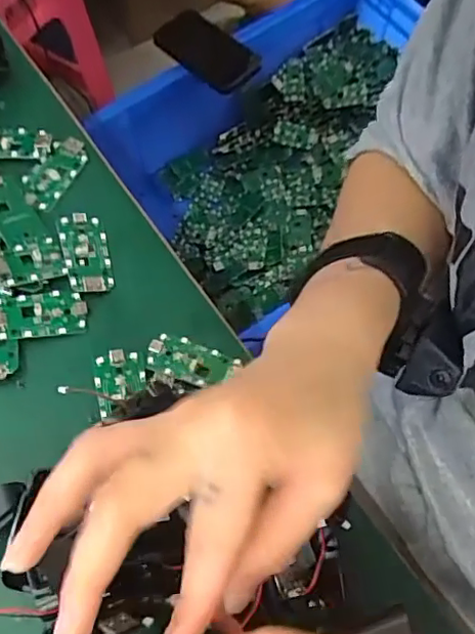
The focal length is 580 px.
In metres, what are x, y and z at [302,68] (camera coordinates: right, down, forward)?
(0.089, -0.355, 0.988)

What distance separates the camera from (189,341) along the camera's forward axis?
0.381m

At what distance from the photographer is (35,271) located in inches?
15.34

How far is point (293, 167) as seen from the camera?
937 mm

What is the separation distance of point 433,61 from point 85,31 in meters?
1.066

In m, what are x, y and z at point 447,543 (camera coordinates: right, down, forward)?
(0.129, 0.142, 0.346)

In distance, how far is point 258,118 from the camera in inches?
38.63

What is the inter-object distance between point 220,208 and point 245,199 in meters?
0.039

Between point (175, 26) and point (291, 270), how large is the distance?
13.55 inches

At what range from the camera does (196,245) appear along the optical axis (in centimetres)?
88.8

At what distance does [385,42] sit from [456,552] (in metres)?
0.842

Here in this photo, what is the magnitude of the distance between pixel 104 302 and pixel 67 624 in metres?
0.248

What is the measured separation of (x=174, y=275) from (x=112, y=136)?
0.537 m

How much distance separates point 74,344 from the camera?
1.232ft

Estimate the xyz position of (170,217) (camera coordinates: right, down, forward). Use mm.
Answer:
(-108, -138, 924)

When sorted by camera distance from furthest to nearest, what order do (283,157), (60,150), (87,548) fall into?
(283,157) → (60,150) → (87,548)

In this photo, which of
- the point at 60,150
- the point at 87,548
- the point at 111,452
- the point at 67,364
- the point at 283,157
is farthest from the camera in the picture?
the point at 283,157

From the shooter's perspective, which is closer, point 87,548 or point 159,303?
point 87,548

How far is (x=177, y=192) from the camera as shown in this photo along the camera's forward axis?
0.939 m

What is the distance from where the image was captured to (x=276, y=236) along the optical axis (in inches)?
33.77

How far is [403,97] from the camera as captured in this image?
1.175ft

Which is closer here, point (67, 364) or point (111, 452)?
point (111, 452)
